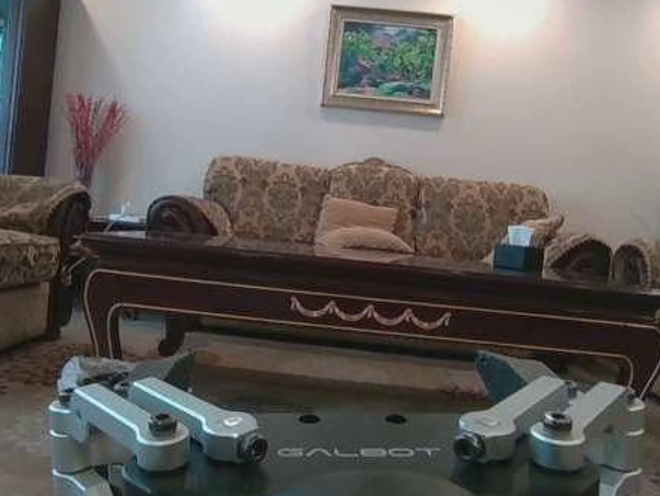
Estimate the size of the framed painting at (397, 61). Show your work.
True size: about 77.6 cm
Edges: (327, 55), (447, 66)
Size in pixels = sqrt((447 - 327)^2 + (66 - 55)^2) = 121 px
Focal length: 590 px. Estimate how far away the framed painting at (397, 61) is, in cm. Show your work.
Depth = focal length * true size / size in pixels = 590 * 77.6 / 121 = 378.4 cm
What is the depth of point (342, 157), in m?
3.832
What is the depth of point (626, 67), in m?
3.734
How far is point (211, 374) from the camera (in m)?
2.220
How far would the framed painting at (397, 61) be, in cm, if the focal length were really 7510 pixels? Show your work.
Depth = focal length * true size / size in pixels = 7510 * 77.6 / 121 = 4816.3 cm
